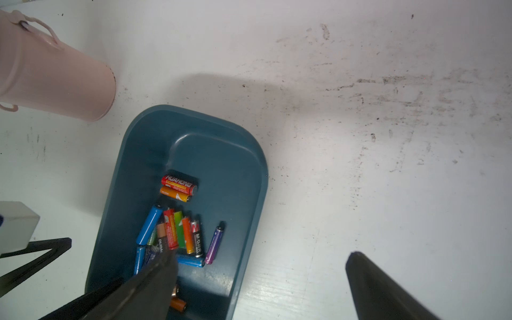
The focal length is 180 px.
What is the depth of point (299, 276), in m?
0.210
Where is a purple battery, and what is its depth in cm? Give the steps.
Location: (217, 235)
Edge pixels: (207, 263), (220, 227)
Size in pixels = √((220 - 207)² + (263 - 227)²) = 38 px
Actual size ≈ 4.6 cm
Distance = focal length × actual size / size in pixels = 180 × 4.6 / 38 = 21.8 cm
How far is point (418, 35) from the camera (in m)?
0.198
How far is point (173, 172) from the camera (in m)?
0.248
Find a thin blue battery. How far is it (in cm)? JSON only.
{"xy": [150, 222], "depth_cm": 23.4}
